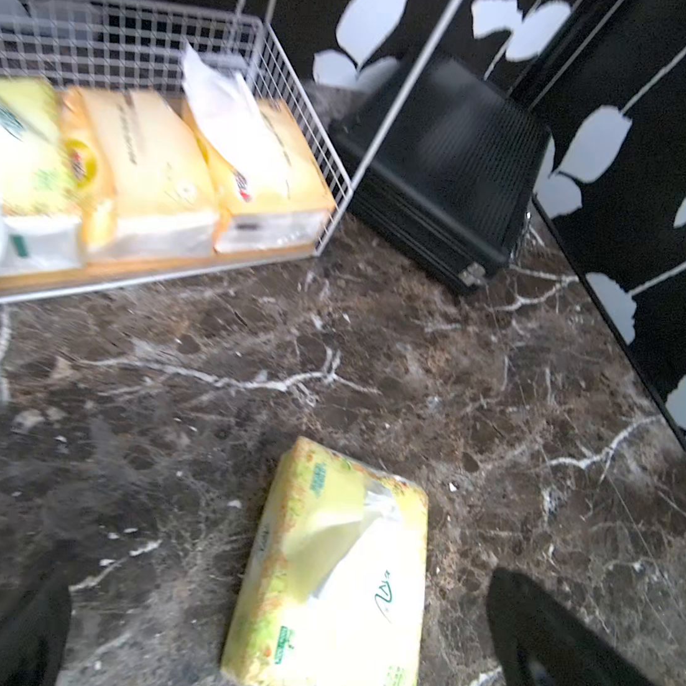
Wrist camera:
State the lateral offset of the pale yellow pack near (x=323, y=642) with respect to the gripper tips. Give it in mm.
Right: 19 millimeters.
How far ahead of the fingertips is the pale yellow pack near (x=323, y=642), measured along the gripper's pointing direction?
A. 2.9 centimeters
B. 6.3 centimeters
B
